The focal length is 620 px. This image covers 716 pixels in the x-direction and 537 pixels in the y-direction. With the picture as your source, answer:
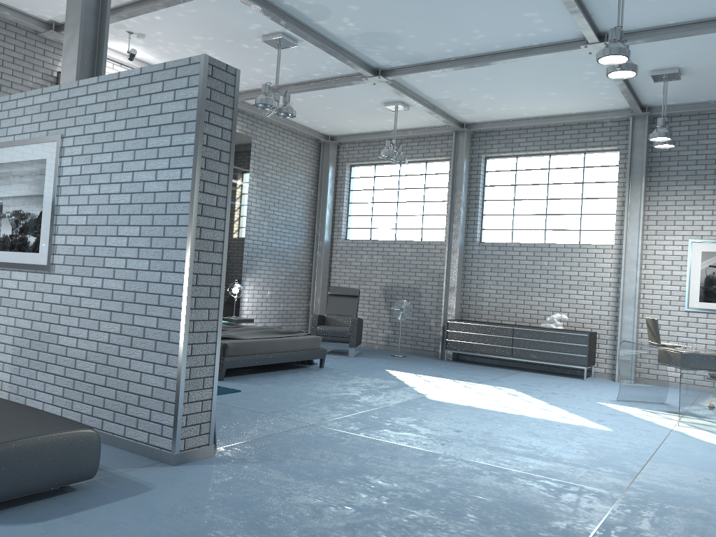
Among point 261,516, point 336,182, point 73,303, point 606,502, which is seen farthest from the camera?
point 336,182

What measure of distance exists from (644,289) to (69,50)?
797cm

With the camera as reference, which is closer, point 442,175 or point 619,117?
point 619,117

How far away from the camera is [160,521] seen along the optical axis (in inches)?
113

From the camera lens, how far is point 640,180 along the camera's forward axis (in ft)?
29.4

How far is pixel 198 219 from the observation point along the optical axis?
3.80 metres

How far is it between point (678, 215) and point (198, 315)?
7583mm

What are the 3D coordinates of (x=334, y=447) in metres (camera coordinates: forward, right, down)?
(4.38, -0.17, 1.26)

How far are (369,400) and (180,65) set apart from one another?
3727mm

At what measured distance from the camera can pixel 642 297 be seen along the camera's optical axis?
907 cm

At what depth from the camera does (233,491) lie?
3.34m

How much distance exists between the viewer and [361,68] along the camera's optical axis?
782 centimetres

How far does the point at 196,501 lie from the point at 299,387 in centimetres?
357

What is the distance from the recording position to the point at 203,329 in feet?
12.7

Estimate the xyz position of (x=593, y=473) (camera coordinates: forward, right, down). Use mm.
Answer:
(4173, 1588, 1376)

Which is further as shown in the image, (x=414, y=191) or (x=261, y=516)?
(x=414, y=191)

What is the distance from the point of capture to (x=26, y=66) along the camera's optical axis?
7.35 m

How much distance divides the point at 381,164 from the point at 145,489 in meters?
9.25

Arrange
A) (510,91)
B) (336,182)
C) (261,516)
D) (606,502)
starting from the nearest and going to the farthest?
(261,516), (606,502), (510,91), (336,182)

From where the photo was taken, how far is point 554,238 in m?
10.0

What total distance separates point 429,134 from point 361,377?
5.03 metres

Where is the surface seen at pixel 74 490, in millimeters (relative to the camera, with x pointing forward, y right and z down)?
(3199, -1463, 1145)

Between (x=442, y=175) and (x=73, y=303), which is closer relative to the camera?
(x=73, y=303)
